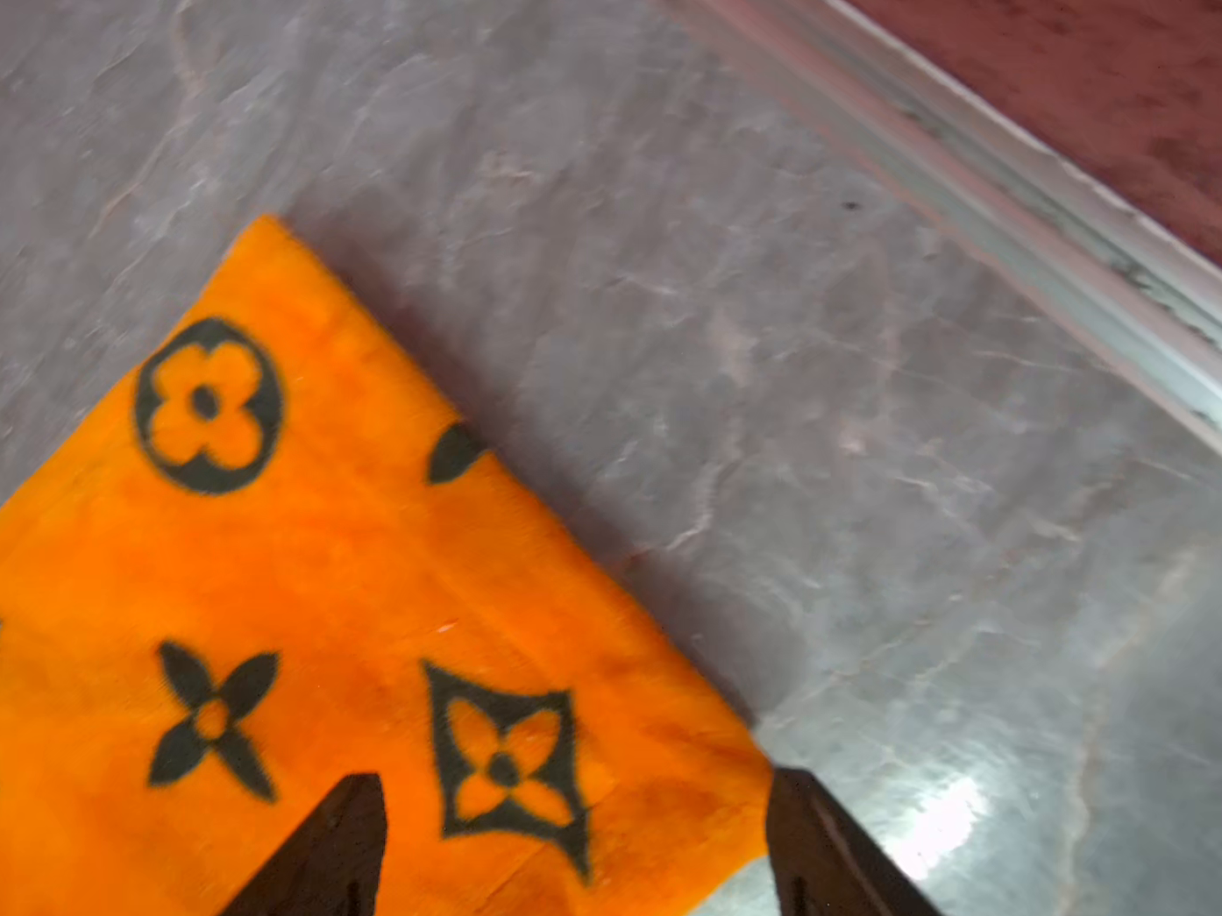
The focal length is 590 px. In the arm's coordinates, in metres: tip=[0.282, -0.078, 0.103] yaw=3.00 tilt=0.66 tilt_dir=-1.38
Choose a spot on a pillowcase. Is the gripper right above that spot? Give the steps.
Pillowcase: pixel (284, 595)
Going straight down, the gripper lands at: (635, 715)
Offset right in the picture ≈ -0.116 m
Offset up in the picture ≈ 0.030 m
Picture right, in the arm's axes = (cos(yaw), sin(yaw)) = (cos(3.00), sin(3.00)) = (-0.990, 0.141)
Picture up, in the arm's axes = (-sin(yaw), cos(yaw)) = (-0.141, -0.990)
Move = offset right · picture right + offset up · picture up = -0.116 · (-0.990, 0.141) + 0.030 · (-0.141, -0.990) = (0.111, -0.046) m
Goal = tip + move = (0.282, -0.078) + (0.111, -0.046) = (0.393, -0.124) m
Length of the move = √(0.111² + (-0.046)²) = 0.120 m
Lined up (within 0.02 m)? 0.120 ≥ 0.02, so no
